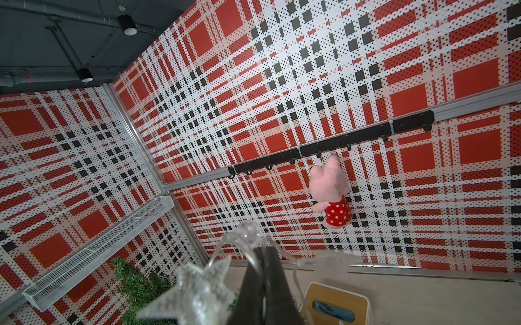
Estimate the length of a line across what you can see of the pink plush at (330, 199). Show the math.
Real size ≈ 18.3 cm
Edge pixels: (325, 162), (334, 227)
Size in pixels = √((334 − 325)² + (227 − 162)²) = 66 px
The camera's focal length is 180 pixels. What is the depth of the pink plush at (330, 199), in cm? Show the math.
Depth = focal length × real size ÷ size in pixels = 180 × 18.3 ÷ 66 = 49.9 cm
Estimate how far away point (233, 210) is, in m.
0.83
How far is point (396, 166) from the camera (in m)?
0.51
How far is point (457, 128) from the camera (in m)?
0.43
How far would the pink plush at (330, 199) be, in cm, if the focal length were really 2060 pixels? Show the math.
Depth = focal length × real size ÷ size in pixels = 2060 × 18.3 ÷ 66 = 571.2 cm
